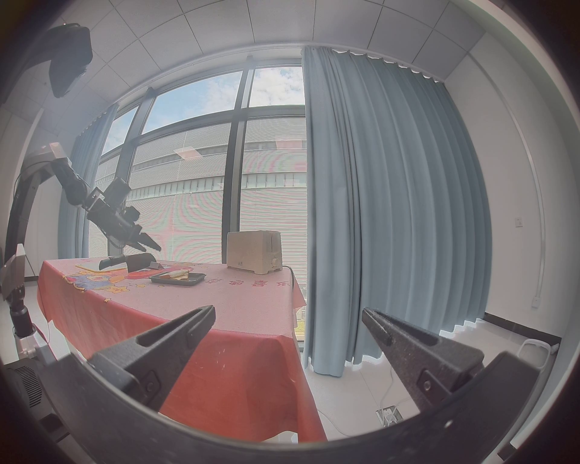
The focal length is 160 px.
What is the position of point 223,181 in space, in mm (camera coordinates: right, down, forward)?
(-510, -397, 1141)

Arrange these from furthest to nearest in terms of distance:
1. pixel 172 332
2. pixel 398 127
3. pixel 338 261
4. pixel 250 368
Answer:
1. pixel 398 127
2. pixel 338 261
3. pixel 250 368
4. pixel 172 332

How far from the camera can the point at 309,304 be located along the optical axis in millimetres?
883

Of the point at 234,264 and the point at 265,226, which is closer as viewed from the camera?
the point at 234,264

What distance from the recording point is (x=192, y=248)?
3.755 feet

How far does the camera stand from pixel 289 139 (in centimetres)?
111.9

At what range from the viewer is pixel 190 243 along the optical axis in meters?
1.15

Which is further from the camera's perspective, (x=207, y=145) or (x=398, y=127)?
(x=207, y=145)

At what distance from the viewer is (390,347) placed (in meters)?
0.06

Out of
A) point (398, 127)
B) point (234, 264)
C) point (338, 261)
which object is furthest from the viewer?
point (398, 127)

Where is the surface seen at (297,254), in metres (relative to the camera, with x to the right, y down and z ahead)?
(0.053, 0.150, 1.086)

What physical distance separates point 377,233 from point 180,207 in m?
1.50

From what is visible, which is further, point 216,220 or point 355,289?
point 216,220

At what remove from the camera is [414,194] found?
915 mm

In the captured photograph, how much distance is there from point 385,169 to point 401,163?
0.17m

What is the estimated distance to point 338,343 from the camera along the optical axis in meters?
0.80

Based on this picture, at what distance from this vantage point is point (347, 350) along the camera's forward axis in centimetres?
84.7

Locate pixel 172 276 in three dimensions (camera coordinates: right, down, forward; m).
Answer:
(-0.333, 0.123, 0.377)

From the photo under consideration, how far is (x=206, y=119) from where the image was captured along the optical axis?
1152 mm

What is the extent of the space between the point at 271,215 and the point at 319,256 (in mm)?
451

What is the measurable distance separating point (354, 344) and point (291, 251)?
0.77 metres

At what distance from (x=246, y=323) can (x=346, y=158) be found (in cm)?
99.9

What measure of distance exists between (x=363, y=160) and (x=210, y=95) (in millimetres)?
1604
